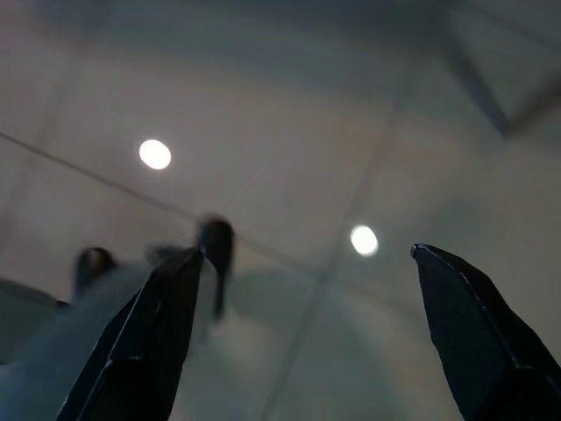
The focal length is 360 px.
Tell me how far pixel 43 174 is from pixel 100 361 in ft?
2.33

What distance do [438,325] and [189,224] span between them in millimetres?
593

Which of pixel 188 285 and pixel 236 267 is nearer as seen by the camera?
pixel 188 285

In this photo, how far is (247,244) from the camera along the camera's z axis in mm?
653

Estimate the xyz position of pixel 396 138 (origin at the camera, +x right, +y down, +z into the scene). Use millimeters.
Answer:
(235, -137, 712)

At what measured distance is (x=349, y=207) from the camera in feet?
2.20

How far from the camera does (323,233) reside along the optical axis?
664 mm

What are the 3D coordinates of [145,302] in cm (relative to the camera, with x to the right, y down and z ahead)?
(-3.0, 2.2, 7.9)

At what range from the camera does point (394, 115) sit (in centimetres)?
72.7

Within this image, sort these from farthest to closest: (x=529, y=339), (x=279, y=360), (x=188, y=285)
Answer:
(x=279, y=360) → (x=188, y=285) → (x=529, y=339)

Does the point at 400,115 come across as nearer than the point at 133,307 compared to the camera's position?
No

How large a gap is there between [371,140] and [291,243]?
0.26 meters

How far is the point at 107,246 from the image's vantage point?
63.4 cm

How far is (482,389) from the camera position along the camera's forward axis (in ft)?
0.24

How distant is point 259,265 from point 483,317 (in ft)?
1.92

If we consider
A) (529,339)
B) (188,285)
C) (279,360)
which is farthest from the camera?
(279,360)

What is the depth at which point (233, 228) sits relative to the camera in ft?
2.15

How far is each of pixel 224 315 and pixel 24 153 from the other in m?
0.48

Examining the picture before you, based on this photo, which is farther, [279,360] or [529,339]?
[279,360]

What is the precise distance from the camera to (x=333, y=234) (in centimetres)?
66.5

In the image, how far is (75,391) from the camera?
0.215 feet

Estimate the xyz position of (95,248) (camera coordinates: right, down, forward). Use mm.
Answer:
(-332, 76, 631)

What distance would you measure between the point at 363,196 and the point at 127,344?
2.090ft
